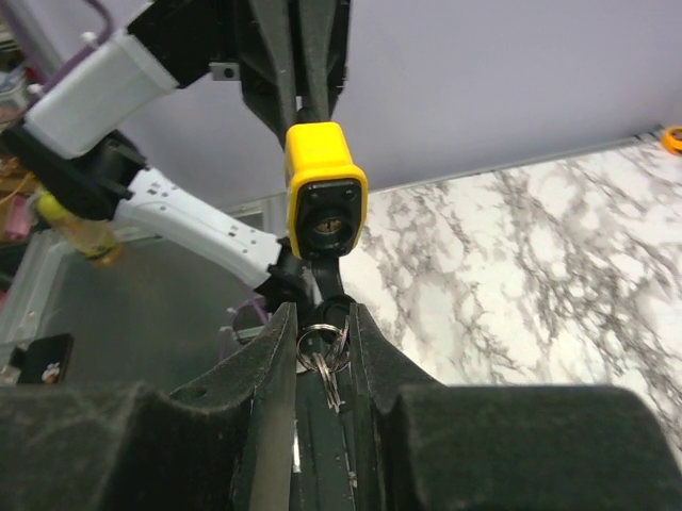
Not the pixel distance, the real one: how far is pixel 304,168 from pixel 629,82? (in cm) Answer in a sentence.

It comes to 88.6 cm.

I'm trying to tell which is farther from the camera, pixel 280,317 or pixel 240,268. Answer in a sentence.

It would be pixel 240,268.

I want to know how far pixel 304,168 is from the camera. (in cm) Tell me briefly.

Roughly 14.9 cm.

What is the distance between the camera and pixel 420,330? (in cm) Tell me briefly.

Approximately 62.7 cm.

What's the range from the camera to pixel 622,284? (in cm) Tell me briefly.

Depth: 62.8 cm.

